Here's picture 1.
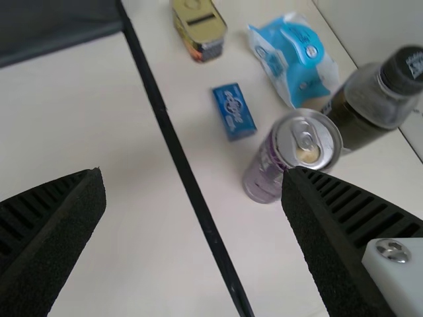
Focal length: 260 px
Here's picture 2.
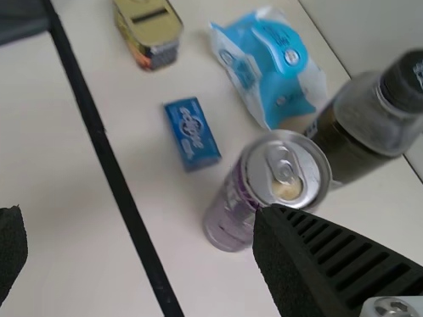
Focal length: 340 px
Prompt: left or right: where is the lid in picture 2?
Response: Right.

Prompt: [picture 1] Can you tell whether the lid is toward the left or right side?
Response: Right.

